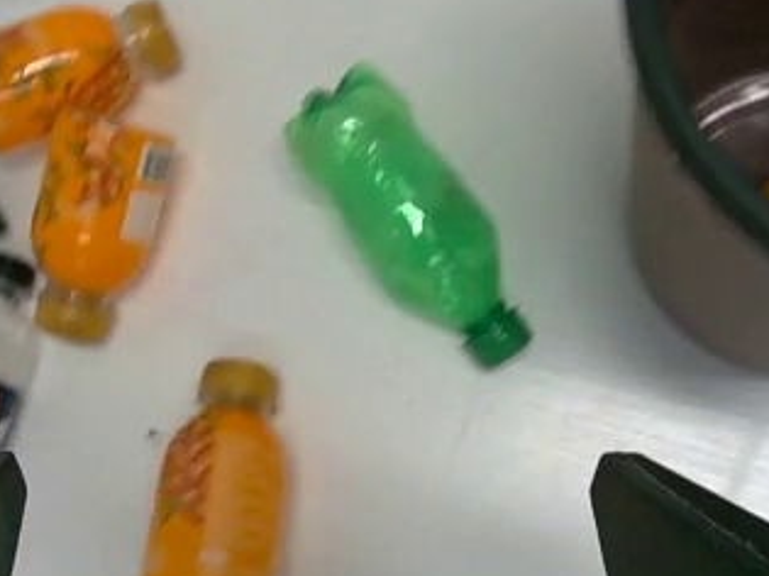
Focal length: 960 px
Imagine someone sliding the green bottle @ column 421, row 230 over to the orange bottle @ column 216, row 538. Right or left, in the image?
left
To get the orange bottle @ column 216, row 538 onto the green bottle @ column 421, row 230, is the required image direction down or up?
up
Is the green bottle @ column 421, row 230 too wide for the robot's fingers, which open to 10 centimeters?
no
